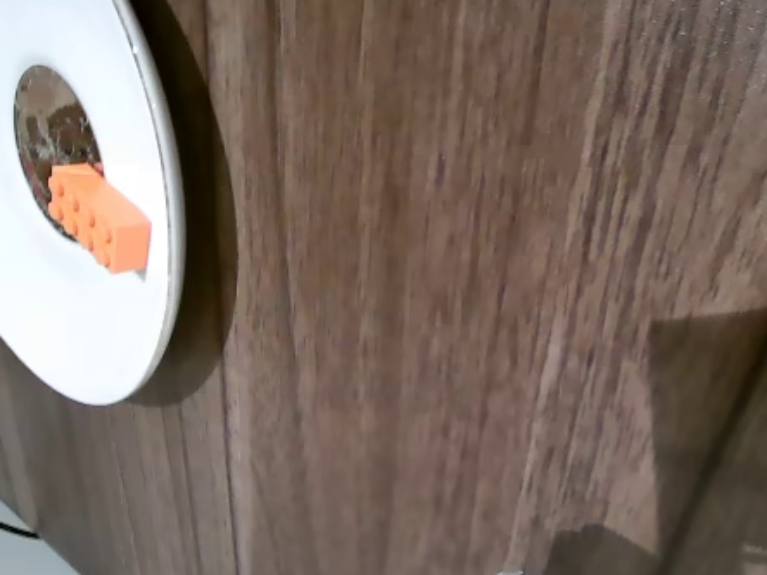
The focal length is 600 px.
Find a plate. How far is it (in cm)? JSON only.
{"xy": [82, 328], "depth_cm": 22.8}
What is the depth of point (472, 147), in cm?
12.5
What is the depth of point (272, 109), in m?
0.155
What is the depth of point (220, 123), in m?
0.168
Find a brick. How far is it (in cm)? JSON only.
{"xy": [99, 220], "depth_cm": 18.2}
